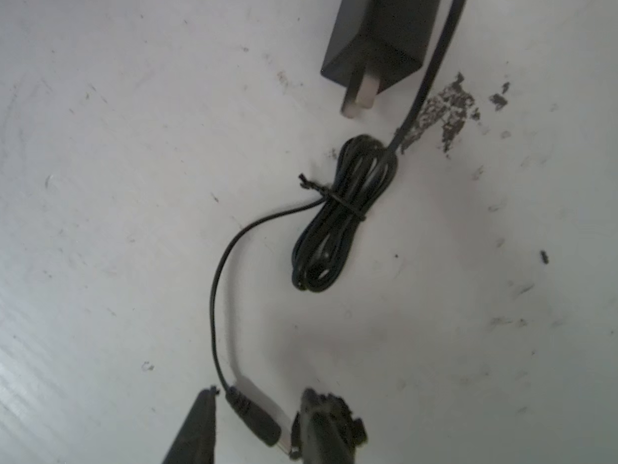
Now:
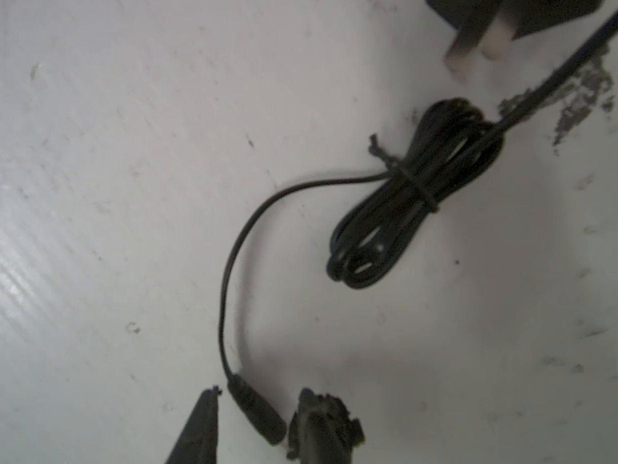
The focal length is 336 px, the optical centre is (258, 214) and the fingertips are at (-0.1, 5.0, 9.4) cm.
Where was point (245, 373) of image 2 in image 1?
[240, 385]
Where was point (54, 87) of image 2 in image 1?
[63, 190]
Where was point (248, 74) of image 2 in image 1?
[204, 150]
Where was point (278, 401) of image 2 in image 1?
[271, 408]
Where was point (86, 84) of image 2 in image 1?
[87, 183]
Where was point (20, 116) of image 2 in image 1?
[40, 216]
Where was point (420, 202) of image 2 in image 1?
[350, 215]
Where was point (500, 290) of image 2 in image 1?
[437, 270]
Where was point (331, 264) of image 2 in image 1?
[295, 277]
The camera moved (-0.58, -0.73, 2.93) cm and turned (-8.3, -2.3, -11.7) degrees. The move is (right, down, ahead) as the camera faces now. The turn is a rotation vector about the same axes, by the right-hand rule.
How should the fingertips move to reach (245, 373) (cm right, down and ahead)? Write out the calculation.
In image 1: (240, 385)
Lens distortion: small
With the camera's turn undone = (240, 385) rotated by (8.3, 2.3, 11.7) degrees = (227, 322)
Parallax in y = 322 - 373 = -51 px
Pixels from centre = 322 - 214 = 108 px
Depth = (focal length · move down - pixels from centre · move ahead) / parallax = (336 · (-0.73) - 108 · 2.93) / (-51) = (-245.28 - 316.44) / (-51) = -561.72 / (-51) = 11.0 cm
Right of the camera ≈ -0.4 cm
Down from the camera ≈ 4.9 cm
Offset = (right, down, depth) - fingertips = (-0.4, 4.9, 11.0) - (-0.1, 5.0, 9.4) = (-0.3, -0.1, 1.6) cm
Between the fingers? maybe
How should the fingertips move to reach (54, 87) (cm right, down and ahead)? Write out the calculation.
In image 1: (63, 190)
Lens distortion: small
With the camera's turn undone = (63, 190) rotated by (8.3, 2.3, 11.7) degrees = (89, 103)
Parallax in x = 89 - 54 = 35 px
Pixels from centre = 89 - 258 = -169 px
Depth = (focal length · move right - pixels from centre · move ahead) / parallax = (336 · (-0.58) - (-169) · 2.93) / 35 = (-194.88 - (-495.17)) / 35 = 300.29 / 35 = 8.6 cm
Right of the camera ≈ -5.2 cm
Down from the camera ≈ -3.0 cm
Offset = (right, down, depth) - fingertips = (-5.2, -3.0, 8.6) - (-0.1, 5.0, 9.4) = (-5.1, -8.0, -0.8) cm
Between the fingers? no
